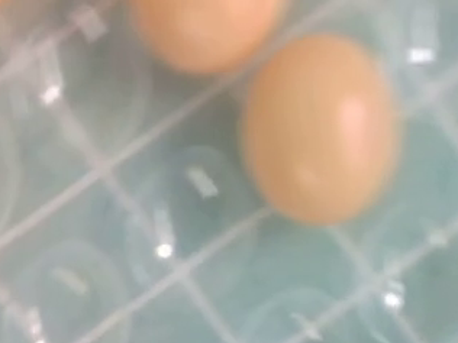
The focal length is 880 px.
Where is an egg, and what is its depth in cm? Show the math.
Location: (322, 129)
Endpoints: (321, 35), (321, 225)
Size in the image = 225 − 35 = 190 px
Real size ≈ 5.1 cm
Depth = focal length × real size / size in the image = 880 × 5.1 / 190 = 23.6 cm
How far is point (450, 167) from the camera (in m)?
0.271
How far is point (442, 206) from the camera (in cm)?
27.3
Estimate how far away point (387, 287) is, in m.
0.275
